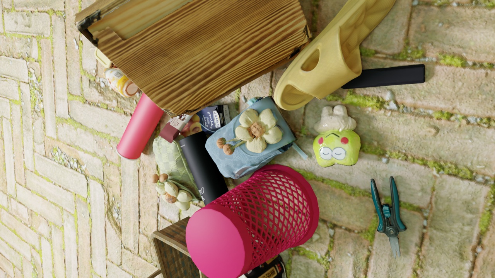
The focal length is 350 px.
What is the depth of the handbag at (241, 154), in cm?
70.9
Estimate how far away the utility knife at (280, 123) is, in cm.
73.3
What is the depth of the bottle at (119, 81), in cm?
95.4
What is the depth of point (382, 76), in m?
0.600
